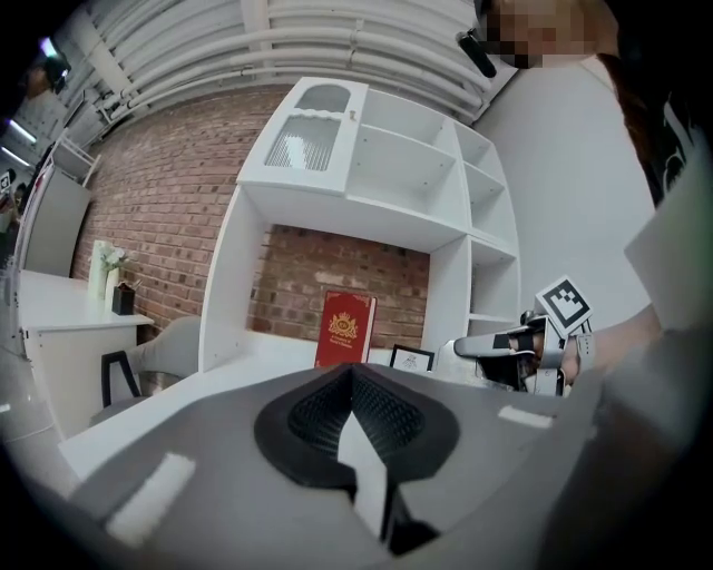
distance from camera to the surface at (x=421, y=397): 6.4 cm.
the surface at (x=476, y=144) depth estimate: 63.0 cm.
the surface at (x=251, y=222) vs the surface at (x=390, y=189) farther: The surface at (x=390, y=189).
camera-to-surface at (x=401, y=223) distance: 49.7 cm.
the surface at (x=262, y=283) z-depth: 65.1 cm.
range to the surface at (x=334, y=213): 49.9 cm.
